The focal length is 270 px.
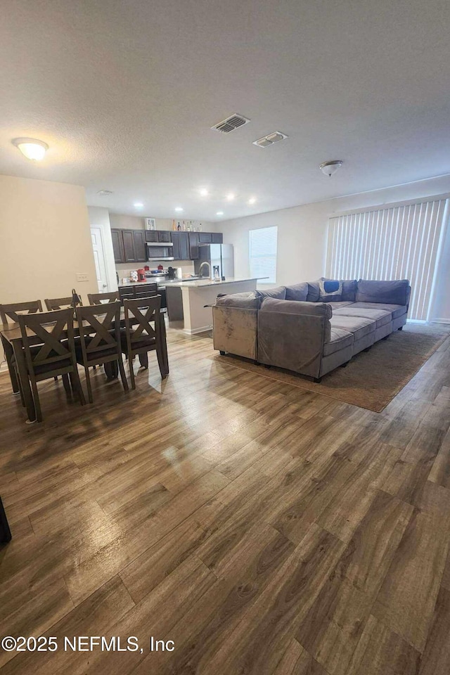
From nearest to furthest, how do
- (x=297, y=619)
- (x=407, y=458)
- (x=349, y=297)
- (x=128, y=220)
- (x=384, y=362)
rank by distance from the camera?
(x=297, y=619) < (x=407, y=458) < (x=384, y=362) < (x=349, y=297) < (x=128, y=220)

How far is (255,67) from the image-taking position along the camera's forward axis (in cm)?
185

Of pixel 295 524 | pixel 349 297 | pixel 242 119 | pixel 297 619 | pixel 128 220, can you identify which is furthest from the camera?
pixel 128 220

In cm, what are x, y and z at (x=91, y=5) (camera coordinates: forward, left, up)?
(137, 67, 166)

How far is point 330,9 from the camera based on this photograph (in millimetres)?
1450

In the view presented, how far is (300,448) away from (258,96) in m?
2.76

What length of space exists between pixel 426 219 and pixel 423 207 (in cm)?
24

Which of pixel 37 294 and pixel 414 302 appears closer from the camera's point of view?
pixel 37 294

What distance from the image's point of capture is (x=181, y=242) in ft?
25.7

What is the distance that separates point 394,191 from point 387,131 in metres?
3.06

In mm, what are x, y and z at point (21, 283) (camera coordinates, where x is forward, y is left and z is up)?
(3961, 2963, 793)

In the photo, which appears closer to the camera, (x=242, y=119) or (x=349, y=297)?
(x=242, y=119)

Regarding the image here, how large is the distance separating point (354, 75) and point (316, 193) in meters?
3.81

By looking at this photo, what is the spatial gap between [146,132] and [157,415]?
2.75 meters

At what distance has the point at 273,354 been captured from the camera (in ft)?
11.2

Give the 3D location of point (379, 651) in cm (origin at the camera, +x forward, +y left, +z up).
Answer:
(95, -54, -109)

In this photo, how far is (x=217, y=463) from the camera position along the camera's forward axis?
74.2 inches

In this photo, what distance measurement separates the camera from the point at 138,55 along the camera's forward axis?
171 centimetres

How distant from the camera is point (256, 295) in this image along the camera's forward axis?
370 centimetres

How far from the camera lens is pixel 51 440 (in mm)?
2215

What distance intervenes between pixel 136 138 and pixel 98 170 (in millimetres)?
1196

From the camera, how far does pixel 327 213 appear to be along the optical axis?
6281 mm

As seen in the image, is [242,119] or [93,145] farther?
[93,145]
